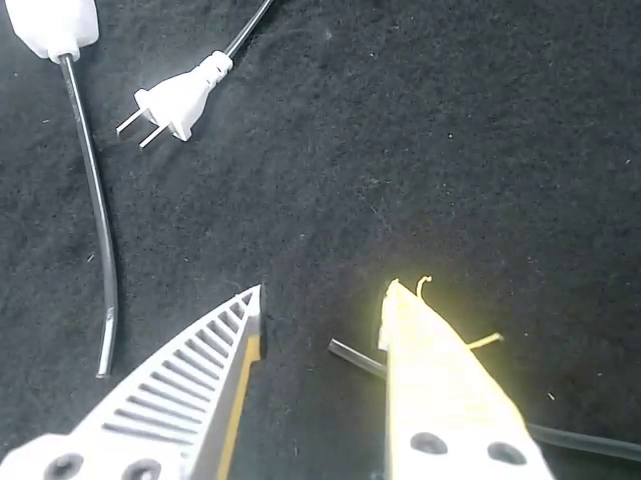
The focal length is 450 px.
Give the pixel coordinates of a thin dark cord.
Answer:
[351,354]

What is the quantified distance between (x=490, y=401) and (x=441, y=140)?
0.361 feet

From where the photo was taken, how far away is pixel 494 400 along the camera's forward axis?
8.5cm

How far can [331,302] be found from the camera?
0.512 feet

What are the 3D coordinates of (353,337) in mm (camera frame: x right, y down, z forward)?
(15, 35, 152)

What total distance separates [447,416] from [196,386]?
48 mm

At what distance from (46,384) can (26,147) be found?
3.73 inches

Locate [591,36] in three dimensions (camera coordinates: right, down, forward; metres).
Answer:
(0.112, -0.078, 0.181)

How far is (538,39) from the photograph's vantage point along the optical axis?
0.598 feet

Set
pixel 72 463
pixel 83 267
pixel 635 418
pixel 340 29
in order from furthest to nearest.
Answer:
pixel 340 29
pixel 83 267
pixel 635 418
pixel 72 463

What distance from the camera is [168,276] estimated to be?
0.537ft

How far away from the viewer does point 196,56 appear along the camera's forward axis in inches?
7.49

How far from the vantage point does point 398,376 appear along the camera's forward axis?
94 millimetres

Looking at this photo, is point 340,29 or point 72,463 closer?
point 72,463

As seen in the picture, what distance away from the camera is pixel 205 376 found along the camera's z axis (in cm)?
9.3

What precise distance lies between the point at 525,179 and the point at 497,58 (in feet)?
0.172

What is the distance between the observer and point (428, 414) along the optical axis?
3.26 inches

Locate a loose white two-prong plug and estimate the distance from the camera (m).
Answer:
(175, 99), 0.173 m

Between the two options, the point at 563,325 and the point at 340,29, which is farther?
the point at 340,29
